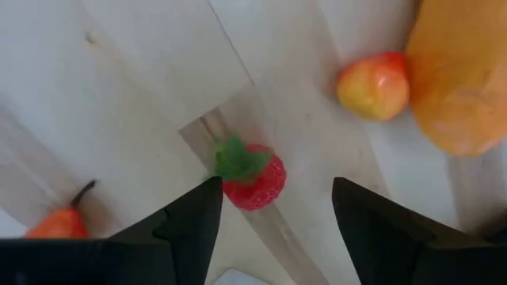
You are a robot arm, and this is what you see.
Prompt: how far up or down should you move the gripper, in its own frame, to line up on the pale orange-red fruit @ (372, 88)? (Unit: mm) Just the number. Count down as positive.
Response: -39

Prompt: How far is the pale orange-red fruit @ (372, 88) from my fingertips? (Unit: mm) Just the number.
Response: 59

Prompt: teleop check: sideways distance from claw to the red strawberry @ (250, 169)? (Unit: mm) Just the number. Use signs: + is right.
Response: -12

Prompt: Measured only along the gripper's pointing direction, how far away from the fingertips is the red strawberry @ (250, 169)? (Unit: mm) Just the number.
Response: 8

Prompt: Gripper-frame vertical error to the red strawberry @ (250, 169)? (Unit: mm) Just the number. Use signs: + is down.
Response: -4

